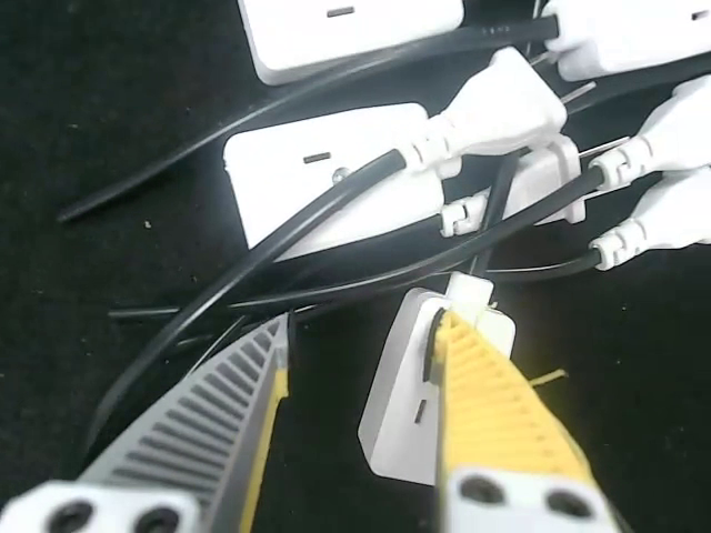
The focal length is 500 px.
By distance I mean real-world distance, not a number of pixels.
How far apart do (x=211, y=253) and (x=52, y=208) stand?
40mm

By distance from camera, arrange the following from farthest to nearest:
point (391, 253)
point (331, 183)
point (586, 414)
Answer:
point (586, 414), point (391, 253), point (331, 183)

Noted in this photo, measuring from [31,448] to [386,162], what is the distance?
12.0 cm

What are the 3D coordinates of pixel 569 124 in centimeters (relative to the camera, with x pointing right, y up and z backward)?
(6.6, 3.9, -14.8)

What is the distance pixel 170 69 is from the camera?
127 millimetres

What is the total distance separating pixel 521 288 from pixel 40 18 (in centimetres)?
14.7

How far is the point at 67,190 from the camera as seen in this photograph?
0.128 m

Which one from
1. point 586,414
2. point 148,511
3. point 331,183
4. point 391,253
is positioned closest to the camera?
point 148,511

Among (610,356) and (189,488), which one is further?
(610,356)

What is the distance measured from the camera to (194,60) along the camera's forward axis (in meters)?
0.128

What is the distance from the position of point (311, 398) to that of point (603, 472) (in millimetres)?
102

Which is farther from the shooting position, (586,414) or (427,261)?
(586,414)

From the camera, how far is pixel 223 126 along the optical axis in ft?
0.377

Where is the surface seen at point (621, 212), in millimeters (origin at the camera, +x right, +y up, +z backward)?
(84, 14, -154)

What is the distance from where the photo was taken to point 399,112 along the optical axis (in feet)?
0.385

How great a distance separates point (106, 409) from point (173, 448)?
0.048 m

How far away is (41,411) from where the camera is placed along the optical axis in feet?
0.442

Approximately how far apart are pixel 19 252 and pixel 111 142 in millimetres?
36

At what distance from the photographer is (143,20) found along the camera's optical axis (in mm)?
125

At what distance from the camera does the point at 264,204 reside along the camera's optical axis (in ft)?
0.372

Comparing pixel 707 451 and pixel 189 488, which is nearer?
pixel 189 488

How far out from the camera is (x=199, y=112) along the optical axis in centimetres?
12.9

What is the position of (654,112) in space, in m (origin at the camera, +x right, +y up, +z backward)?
(0.081, 0.038, -0.132)
